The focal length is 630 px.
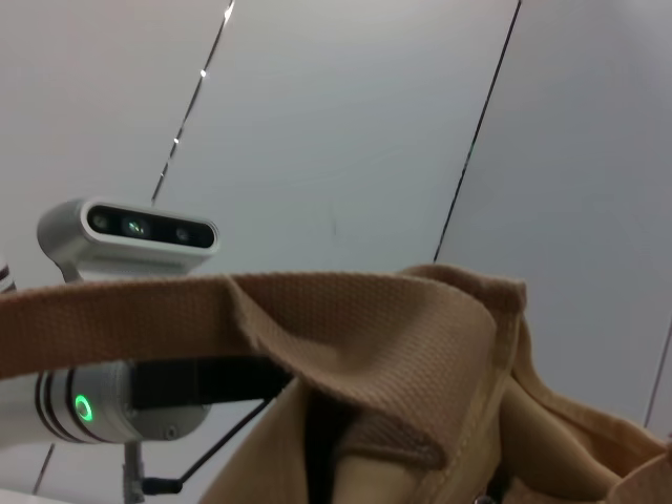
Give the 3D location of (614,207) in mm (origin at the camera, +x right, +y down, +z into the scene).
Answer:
(307, -52, 724)

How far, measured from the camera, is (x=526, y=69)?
3.124 ft

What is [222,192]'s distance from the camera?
33.27 inches

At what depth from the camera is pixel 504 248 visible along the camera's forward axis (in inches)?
33.73

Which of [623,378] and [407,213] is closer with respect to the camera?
[623,378]

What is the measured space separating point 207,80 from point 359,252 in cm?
31.6

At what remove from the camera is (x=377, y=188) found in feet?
3.065

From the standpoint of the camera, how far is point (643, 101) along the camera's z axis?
74.9 centimetres

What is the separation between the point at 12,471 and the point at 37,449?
3.6 cm

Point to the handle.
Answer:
[263, 314]

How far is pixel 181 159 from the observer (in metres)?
0.823

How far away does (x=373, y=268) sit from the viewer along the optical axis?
937mm

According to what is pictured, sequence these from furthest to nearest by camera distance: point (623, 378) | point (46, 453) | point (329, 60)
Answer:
1. point (329, 60)
2. point (46, 453)
3. point (623, 378)

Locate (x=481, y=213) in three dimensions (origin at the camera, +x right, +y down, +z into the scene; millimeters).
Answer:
(200, -58, 922)

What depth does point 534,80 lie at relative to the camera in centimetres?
92.8

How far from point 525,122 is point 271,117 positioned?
36.1 cm

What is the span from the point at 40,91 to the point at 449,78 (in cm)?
56.8

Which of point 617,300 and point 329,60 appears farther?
point 329,60
